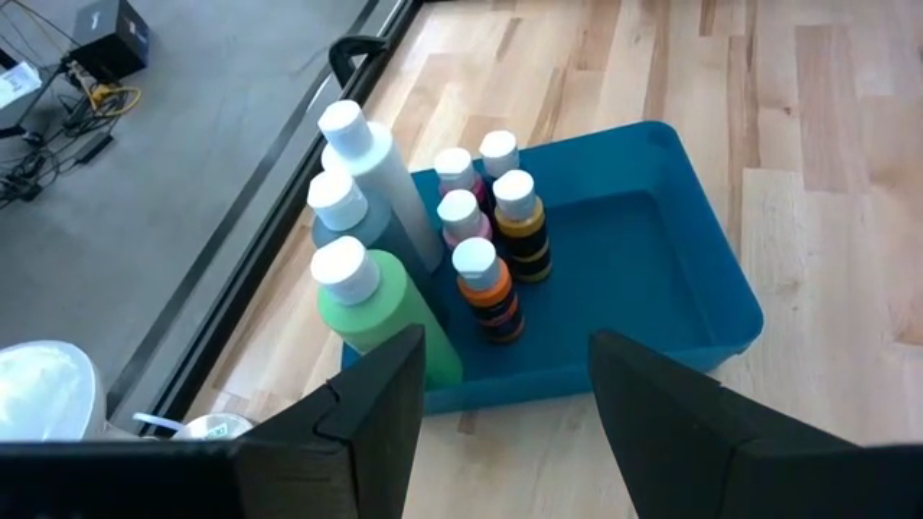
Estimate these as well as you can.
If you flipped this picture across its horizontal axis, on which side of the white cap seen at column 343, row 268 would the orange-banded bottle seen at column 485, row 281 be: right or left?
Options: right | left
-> right
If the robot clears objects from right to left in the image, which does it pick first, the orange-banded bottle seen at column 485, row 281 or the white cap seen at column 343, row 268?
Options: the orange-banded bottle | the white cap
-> the orange-banded bottle
